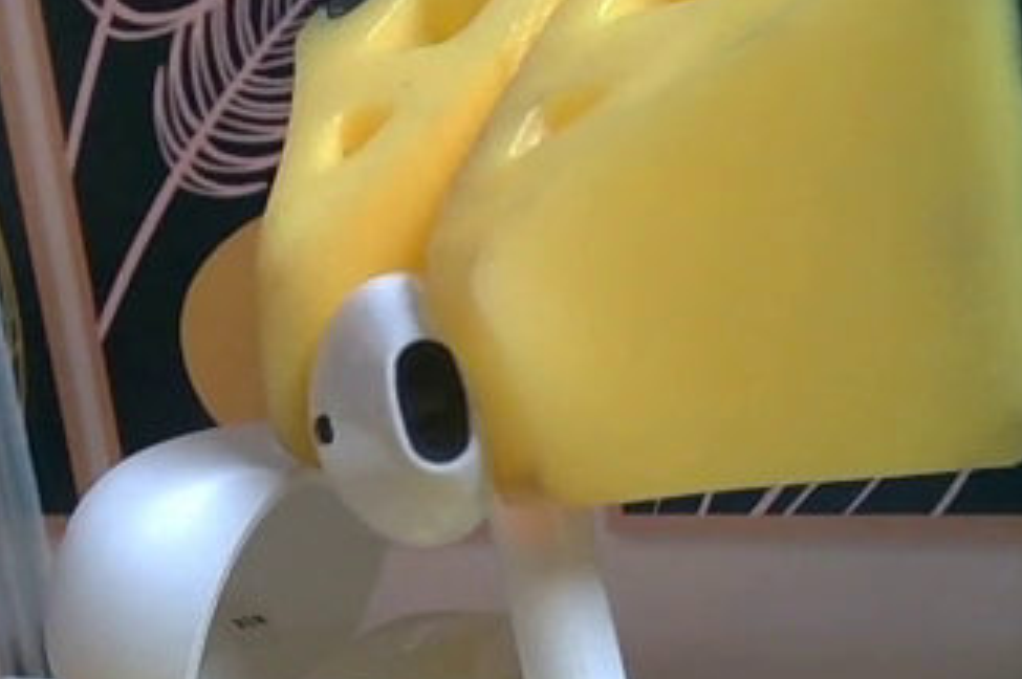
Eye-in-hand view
What's the biggest dimension of the white wireless earbud seen at column 391, row 413? Reply in plain English. Taking its longest dimension, the white wireless earbud seen at column 391, row 413 measures about 1.5 cm.
If I'm looking through this camera, how far away is the white wireless earbud seen at column 391, row 413? Reply in plain English. Measured from the camera, the white wireless earbud seen at column 391, row 413 is 6.6 cm away.
